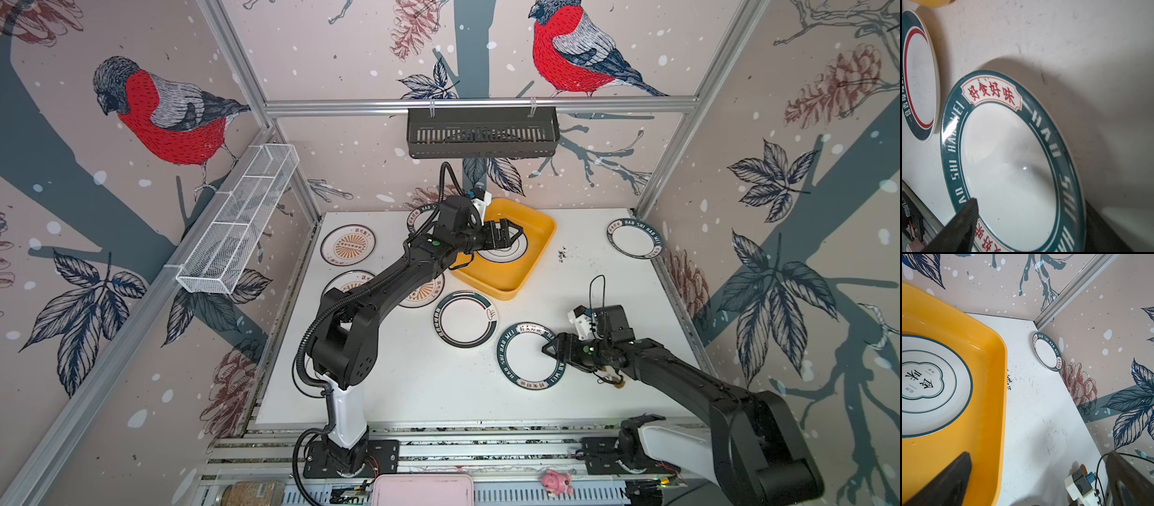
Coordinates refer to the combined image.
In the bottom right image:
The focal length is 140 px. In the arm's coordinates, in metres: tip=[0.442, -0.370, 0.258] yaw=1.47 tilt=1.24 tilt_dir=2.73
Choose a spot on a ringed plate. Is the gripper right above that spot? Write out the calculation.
Ringed plate: at (902, 384)
Going straight down, the gripper lands at: (941, 480)
Offset right in the image: about -0.109 m
Offset up in the image: about 0.120 m
Image right, in the arm's axes = (cos(yaw), sin(yaw)) = (cos(1.47), sin(1.47)) = (0.101, 0.995)
Image up, in the arm's axes = (-sin(yaw), cos(yaw)) = (-0.995, 0.101)
Move = offset right * image right + offset up * image up = -0.109 * (0.101, 0.995) + 0.120 * (-0.995, 0.101) = (-0.130, -0.096) m
Target = tip + move = (0.442, -0.370) + (-0.130, -0.096) = (0.312, -0.466) m
Length of the move = sqrt((-0.130)^2 + (-0.096)^2) = 0.162 m
Lined up (within 0.02 m)? 0.162 >= 0.02, so no
